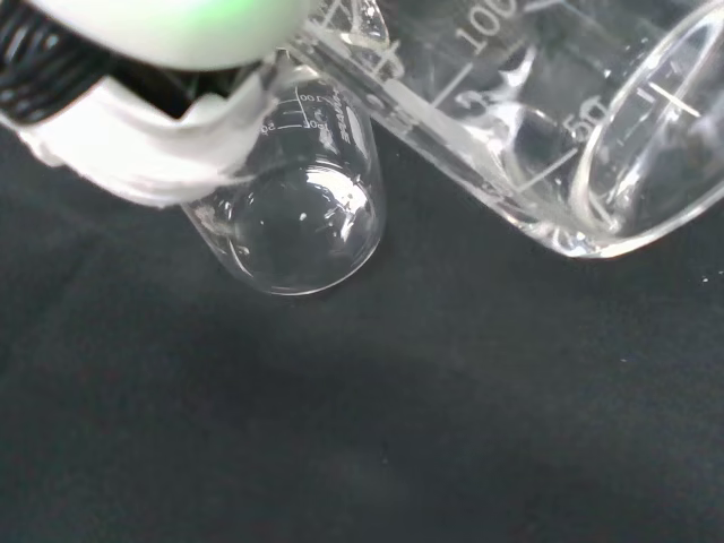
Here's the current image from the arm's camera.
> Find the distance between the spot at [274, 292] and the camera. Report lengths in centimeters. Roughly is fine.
24 centimeters
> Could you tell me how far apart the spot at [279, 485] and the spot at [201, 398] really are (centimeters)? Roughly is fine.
4 centimeters
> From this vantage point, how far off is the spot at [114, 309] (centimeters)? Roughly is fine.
24 centimeters
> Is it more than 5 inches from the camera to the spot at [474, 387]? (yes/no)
yes
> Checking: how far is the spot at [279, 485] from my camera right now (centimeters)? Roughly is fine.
20 centimeters
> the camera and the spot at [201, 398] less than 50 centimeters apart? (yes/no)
yes
